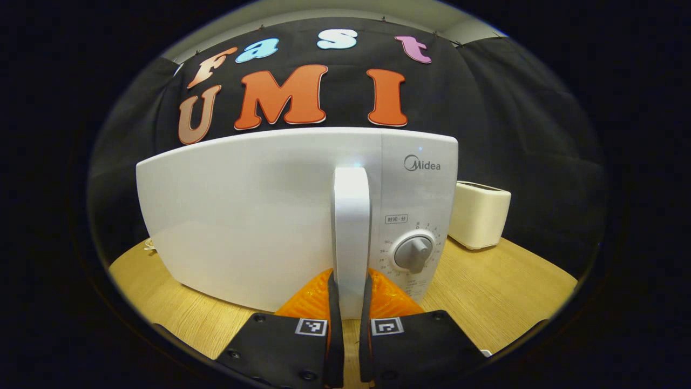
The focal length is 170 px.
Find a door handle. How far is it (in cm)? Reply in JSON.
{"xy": [351, 227], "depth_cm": 10.1}
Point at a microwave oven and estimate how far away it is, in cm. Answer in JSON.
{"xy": [259, 216], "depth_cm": 12.7}
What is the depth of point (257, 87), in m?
0.51
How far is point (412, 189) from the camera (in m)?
0.13
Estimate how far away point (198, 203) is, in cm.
12.1
